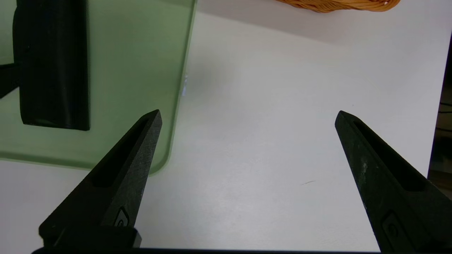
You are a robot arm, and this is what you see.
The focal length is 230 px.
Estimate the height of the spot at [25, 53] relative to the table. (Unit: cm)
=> 3.0 cm
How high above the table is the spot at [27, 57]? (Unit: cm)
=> 3.0 cm
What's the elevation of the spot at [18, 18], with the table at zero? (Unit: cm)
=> 3.0 cm
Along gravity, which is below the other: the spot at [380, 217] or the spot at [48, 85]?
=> the spot at [48, 85]
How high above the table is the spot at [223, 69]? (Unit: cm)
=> 0.0 cm
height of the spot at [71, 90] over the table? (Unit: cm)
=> 2.9 cm
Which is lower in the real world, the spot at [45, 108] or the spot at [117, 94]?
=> the spot at [117, 94]
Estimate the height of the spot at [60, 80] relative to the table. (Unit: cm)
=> 3.4 cm
